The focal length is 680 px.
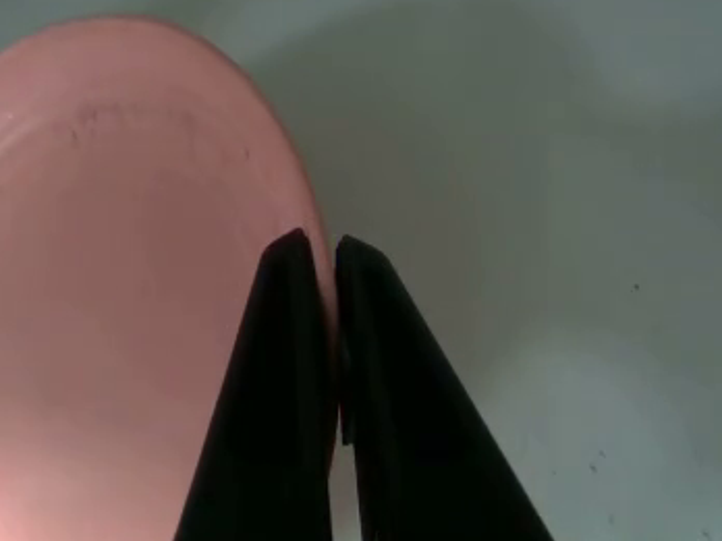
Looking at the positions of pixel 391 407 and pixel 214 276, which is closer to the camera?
pixel 391 407

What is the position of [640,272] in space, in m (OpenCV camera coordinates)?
(0.075, 0.001, 0.193)

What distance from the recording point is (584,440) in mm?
170

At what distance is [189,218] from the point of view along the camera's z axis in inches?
5.82

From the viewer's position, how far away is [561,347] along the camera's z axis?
0.184 m

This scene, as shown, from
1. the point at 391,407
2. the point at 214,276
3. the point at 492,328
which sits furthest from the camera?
the point at 492,328

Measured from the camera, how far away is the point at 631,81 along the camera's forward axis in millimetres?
213

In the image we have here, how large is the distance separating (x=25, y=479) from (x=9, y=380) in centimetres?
2.5

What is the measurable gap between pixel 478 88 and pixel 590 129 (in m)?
0.042

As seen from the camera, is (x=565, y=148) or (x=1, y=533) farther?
(x=565, y=148)

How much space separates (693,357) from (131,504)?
0.142 metres

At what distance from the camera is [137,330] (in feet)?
0.506

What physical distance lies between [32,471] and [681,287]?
0.174 meters

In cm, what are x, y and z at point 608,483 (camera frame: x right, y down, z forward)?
(5.7, 5.0, 16.4)

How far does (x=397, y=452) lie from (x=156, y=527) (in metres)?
0.089

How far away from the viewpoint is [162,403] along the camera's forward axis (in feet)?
0.498

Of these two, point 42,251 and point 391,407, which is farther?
point 42,251

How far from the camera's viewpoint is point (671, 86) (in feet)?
0.709

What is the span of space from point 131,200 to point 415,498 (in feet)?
0.348

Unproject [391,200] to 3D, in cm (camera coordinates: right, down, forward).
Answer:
(0.8, -2.1, 20.3)

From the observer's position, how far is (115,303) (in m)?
0.156

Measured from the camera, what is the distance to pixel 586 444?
170 millimetres

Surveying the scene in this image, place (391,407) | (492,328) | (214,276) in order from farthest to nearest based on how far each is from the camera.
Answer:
(492,328), (214,276), (391,407)
